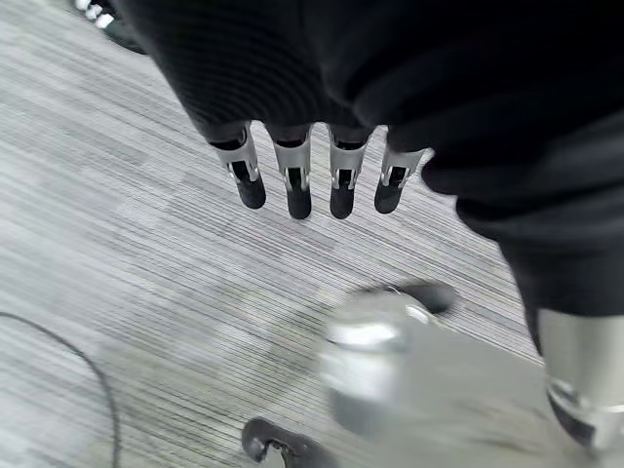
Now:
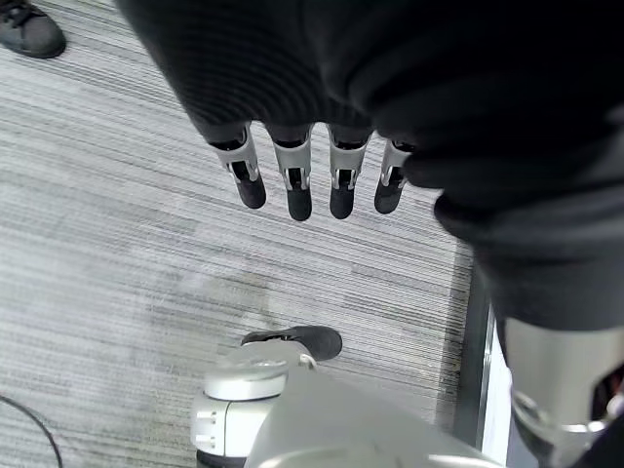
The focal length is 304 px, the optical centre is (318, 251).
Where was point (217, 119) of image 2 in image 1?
on the gripper
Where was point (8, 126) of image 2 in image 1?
hidden
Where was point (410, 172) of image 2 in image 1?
on the gripper
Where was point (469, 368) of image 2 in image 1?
hidden
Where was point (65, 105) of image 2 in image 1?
hidden
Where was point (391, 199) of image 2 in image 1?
on the gripper
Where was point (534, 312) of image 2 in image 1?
on the gripper
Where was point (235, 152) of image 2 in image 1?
on the gripper
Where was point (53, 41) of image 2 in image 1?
hidden
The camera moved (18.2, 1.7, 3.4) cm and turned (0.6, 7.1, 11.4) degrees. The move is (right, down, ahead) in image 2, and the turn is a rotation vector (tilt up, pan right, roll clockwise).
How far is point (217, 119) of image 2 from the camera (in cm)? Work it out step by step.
In image 1: it moves with the camera, so can't triangulate
Depth: about 8.9 cm
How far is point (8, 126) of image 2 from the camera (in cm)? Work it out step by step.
In image 1: hidden, so can't triangulate
Depth: about 48.0 cm
